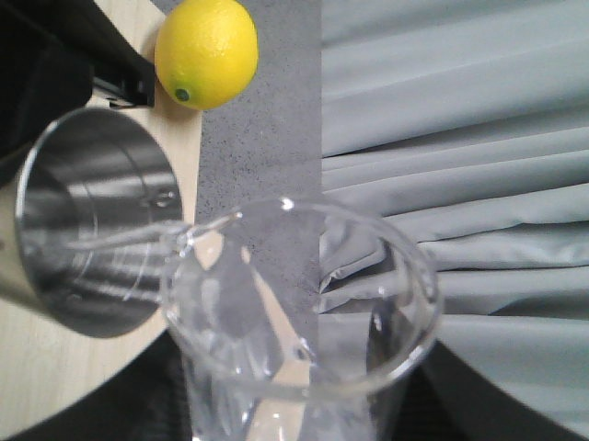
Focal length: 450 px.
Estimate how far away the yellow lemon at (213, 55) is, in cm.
29.0
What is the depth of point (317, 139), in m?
0.662
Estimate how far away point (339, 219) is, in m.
0.122
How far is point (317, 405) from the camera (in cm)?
6.5
